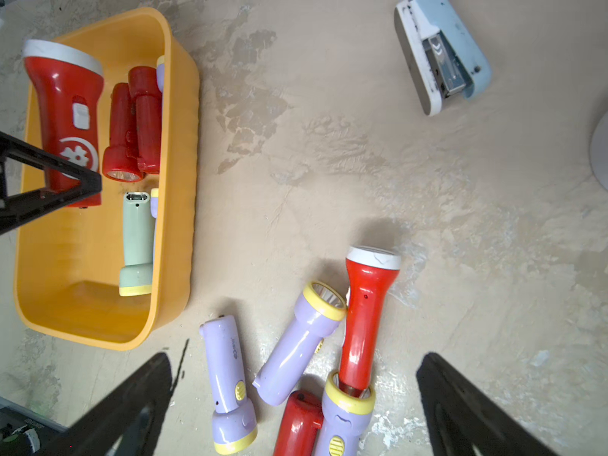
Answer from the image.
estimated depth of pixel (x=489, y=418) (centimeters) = 6.7
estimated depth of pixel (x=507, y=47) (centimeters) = 23.7
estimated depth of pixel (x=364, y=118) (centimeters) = 27.3
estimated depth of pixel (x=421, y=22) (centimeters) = 23.4
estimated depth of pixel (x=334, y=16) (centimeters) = 28.7
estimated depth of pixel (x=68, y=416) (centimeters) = 38.7
